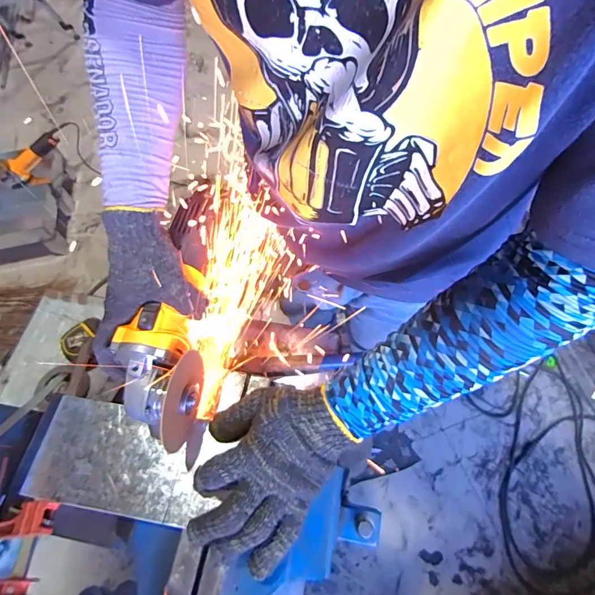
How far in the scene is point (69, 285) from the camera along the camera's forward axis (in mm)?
1428

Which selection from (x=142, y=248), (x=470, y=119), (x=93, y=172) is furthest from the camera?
(x=93, y=172)

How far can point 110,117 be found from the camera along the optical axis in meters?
0.371

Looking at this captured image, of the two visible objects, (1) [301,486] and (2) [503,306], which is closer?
(2) [503,306]

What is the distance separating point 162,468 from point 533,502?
1.072 metres

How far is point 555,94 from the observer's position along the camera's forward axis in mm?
173

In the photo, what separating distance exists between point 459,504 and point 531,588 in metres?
0.224

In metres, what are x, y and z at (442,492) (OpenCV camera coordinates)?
(0.392, 0.526, 1.065)

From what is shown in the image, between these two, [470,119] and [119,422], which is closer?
[470,119]

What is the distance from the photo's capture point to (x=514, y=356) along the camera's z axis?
274mm

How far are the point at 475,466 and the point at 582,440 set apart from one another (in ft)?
1.047

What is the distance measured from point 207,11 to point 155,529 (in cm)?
43.3

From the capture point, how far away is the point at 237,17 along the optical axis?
9.47 inches

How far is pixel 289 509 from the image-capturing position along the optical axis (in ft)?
1.173

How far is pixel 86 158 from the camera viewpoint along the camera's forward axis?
1.737 metres

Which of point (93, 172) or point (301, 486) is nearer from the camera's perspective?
point (301, 486)

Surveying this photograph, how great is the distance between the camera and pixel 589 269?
228 mm

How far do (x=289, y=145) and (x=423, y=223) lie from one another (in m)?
0.121

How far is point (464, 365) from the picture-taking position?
0.967 ft

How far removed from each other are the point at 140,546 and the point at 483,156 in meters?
0.436

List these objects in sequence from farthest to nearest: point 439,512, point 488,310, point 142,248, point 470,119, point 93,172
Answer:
point 93,172 → point 439,512 → point 142,248 → point 488,310 → point 470,119

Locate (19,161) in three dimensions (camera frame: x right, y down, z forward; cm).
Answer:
(-106.9, -52.3, 151.7)

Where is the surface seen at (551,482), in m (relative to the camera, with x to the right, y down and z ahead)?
(0.688, 0.502, 1.069)
